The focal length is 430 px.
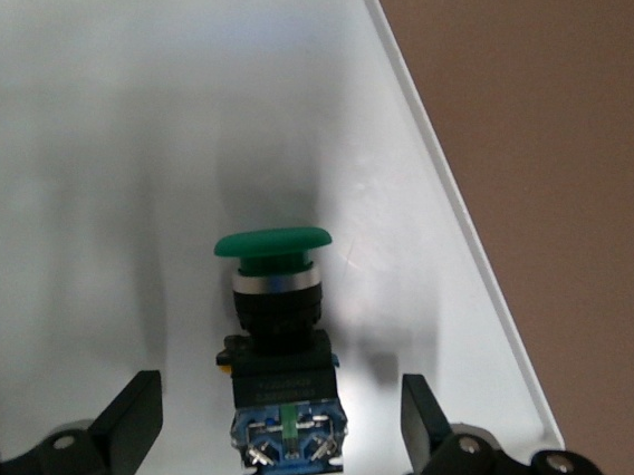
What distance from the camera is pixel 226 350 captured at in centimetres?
14.9

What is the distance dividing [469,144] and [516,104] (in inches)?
1.16

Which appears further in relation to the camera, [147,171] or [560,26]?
[560,26]

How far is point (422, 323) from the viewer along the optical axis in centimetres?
17.0

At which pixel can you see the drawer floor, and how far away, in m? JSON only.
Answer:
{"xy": [98, 184], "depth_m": 0.158}

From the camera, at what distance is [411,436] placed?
135 mm

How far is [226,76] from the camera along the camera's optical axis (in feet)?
0.53

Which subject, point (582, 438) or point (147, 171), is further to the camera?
point (582, 438)

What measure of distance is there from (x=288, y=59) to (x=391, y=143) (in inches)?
2.01

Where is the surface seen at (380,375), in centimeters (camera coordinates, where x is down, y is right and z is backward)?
(5.4, 2.5, -16.9)

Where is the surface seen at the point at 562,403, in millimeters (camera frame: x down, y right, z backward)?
(78, 116, -205)

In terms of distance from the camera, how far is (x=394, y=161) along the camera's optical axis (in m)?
0.17

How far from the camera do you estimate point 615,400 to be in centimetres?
21.0

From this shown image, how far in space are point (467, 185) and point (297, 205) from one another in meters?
0.08

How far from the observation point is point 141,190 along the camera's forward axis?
6.28 inches

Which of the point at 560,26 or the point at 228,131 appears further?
the point at 560,26

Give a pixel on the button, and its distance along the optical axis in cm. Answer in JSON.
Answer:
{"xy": [279, 339], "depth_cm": 14.3}

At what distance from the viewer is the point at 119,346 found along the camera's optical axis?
0.523ft

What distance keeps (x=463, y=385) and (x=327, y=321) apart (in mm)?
60
